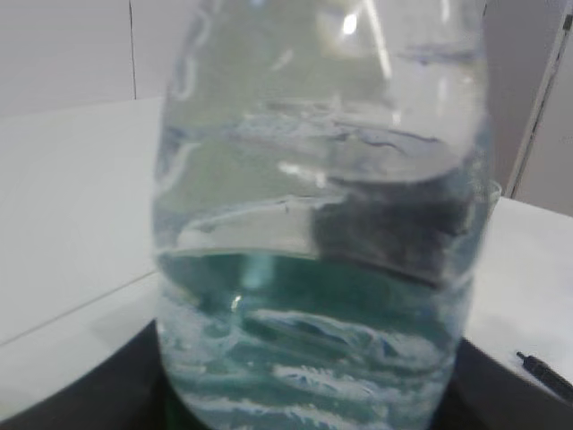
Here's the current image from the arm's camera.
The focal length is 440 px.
Tell me the distance from the camera to the spot at pixel (437, 360).

Approximately 3.3 inches

Which is farther away in this picture, the spot at pixel (501, 62) or the spot at pixel (397, 356)?

The spot at pixel (501, 62)

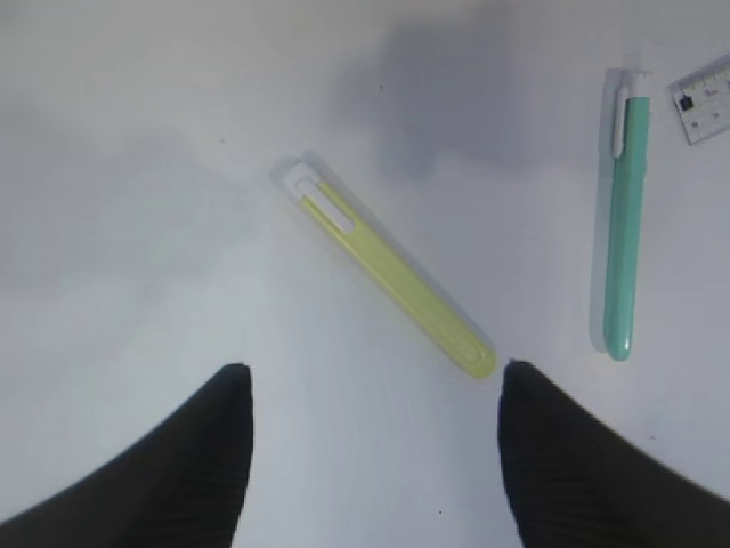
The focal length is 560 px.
Tell me the distance from the camera to the spot at pixel (24, 250).

Approximately 9.5 inches

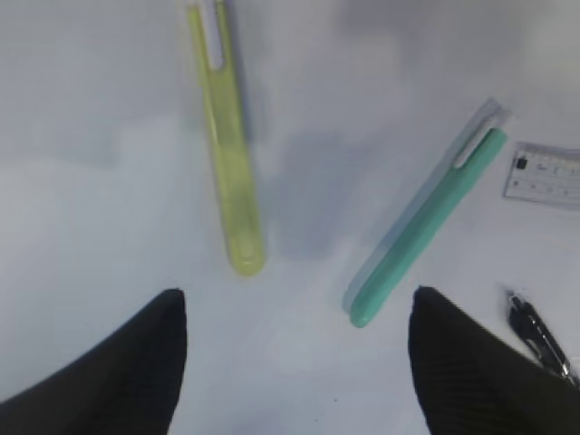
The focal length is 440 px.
Tell me the distance from the camera to the yellow-green knife at (227, 154).

Approximately 7.6 inches

